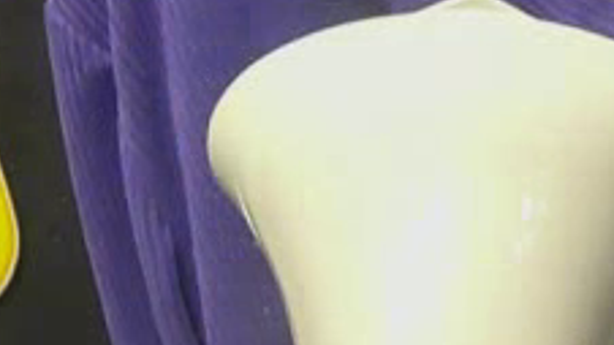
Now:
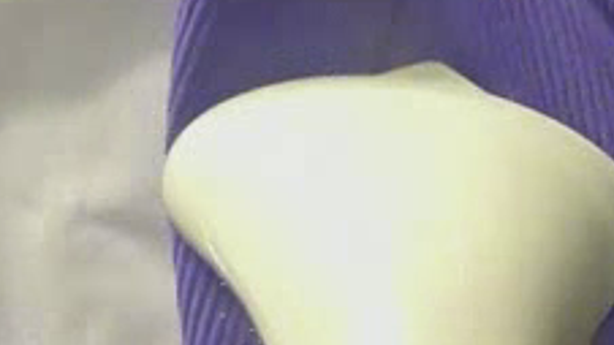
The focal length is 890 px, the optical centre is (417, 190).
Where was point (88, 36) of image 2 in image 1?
out of view
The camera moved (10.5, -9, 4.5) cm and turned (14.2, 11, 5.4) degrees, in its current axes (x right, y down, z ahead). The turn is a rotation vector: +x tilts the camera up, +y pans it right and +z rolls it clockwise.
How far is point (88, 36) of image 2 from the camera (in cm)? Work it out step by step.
Match in image 1: out of view, so can't triangulate
Depth ≈ 21.0 cm
